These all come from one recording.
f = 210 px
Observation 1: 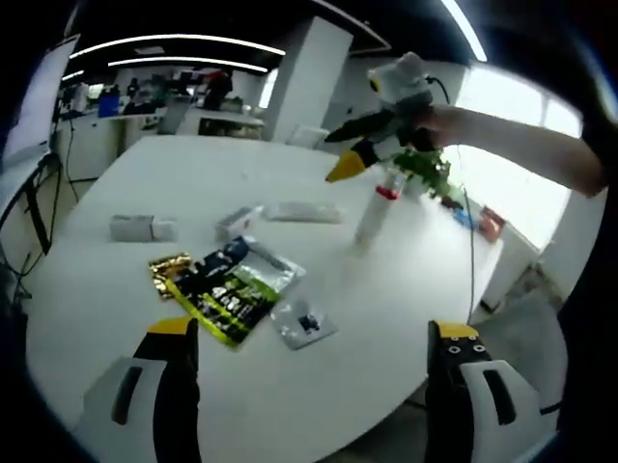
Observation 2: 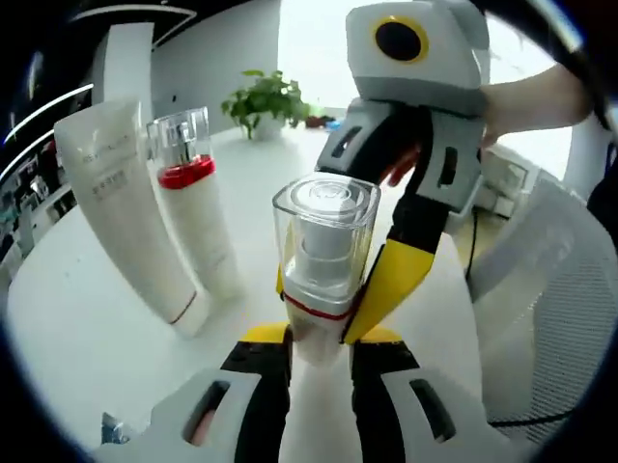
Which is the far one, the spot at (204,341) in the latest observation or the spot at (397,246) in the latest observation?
The spot at (204,341) in the latest observation

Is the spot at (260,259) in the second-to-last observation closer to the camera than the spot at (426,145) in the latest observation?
No

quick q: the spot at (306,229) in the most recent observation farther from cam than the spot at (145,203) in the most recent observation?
No

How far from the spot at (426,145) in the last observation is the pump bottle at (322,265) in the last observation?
3.2 inches

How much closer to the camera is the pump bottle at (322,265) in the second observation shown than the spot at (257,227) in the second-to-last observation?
11.5 inches

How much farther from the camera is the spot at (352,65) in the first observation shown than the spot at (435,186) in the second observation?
112.4 inches

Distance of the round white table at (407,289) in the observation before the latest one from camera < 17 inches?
Yes

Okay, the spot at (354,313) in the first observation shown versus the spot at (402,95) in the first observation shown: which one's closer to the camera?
The spot at (402,95) in the first observation shown

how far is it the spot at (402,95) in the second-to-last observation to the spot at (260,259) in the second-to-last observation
11.5 inches

